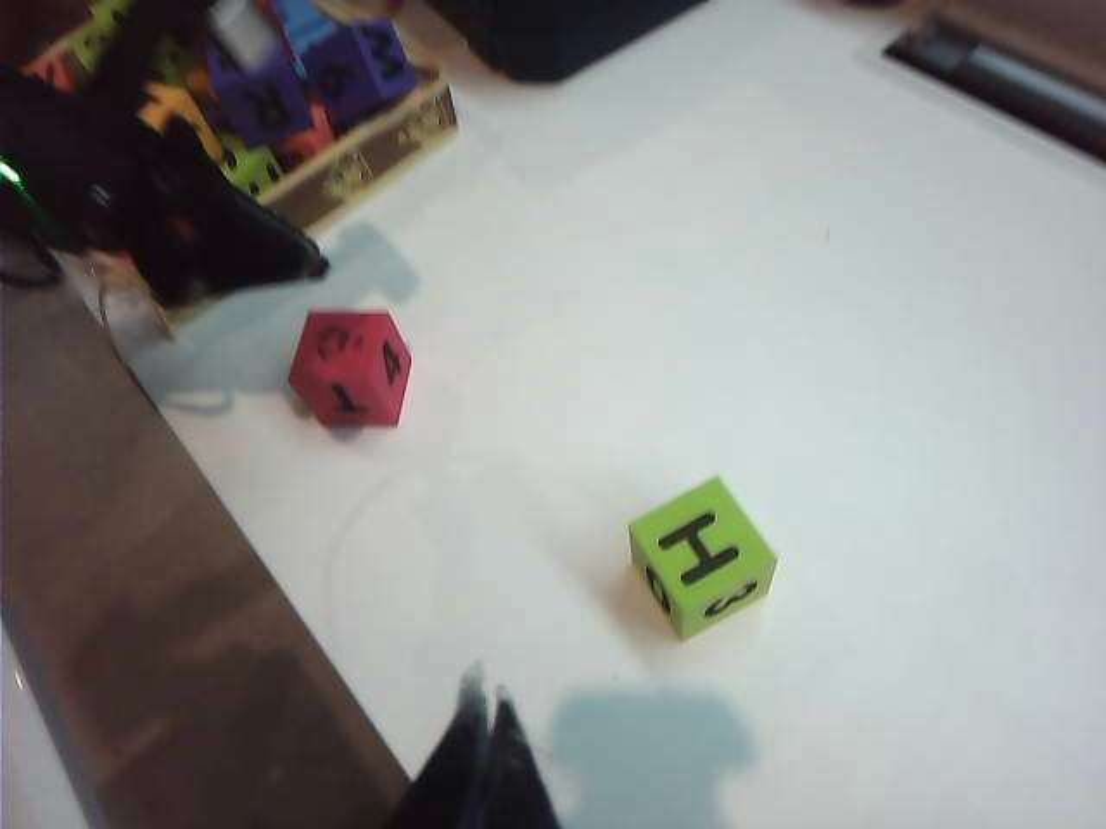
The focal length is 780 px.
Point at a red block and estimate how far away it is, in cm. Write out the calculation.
Position in the image: (351, 367)
Opposite edges: (292, 367), (408, 367)
Apparent size = 408 − 292 = 116 px
Actual size ≈ 7.0 cm
Distance from the camera = focal length × actual size ÷ apparent size = 780 × 7.0 ÷ 116 = 47.1 cm
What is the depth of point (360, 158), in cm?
57.0
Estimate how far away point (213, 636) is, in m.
1.22
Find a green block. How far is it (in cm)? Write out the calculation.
Position in the image: (700, 553)
Opposite edges: (668, 503), (737, 611)
Apparent size = √((737 − 668)² + (611 − 503)²) = 128 px
Actual size ≈ 6.3 cm
Distance from the camera = focal length × actual size ÷ apparent size = 780 × 6.3 ÷ 128 = 38.4 cm
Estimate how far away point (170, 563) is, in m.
1.29
